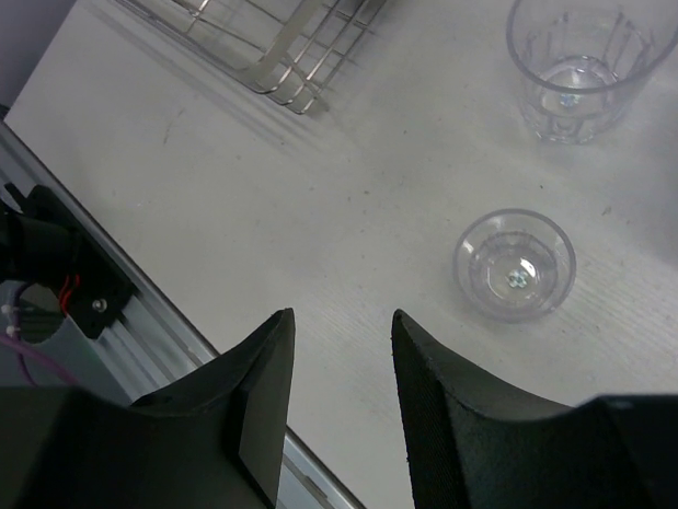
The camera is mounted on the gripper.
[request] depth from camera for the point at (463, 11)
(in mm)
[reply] 343 mm, roughly.
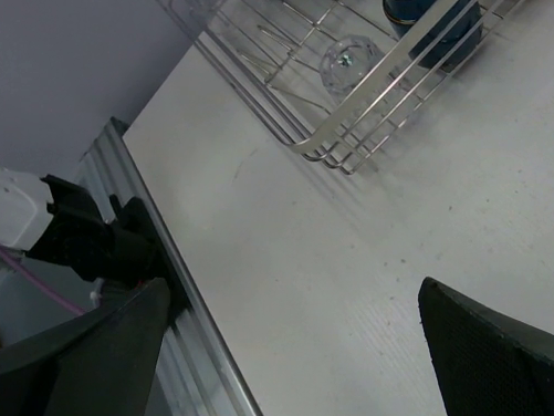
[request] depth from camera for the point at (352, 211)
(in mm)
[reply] 397 mm, roughly.
